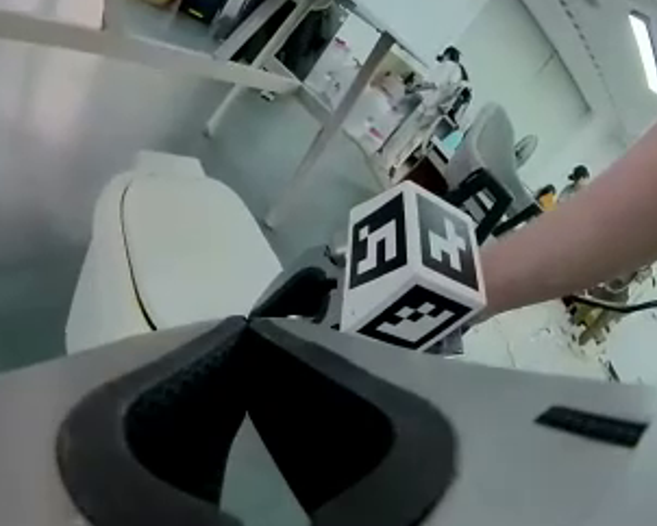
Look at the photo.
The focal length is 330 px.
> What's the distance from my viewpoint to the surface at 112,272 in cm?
28.1 centimeters.
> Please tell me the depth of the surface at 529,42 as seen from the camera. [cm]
337.5 centimeters.
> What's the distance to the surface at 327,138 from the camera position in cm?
96.5 centimeters.
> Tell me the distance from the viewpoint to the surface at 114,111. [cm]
89.6 centimeters.
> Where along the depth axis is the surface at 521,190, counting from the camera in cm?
115.9 centimeters.
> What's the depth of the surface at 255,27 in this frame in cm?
62.1 centimeters.
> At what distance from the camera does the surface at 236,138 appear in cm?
135.0 centimeters.
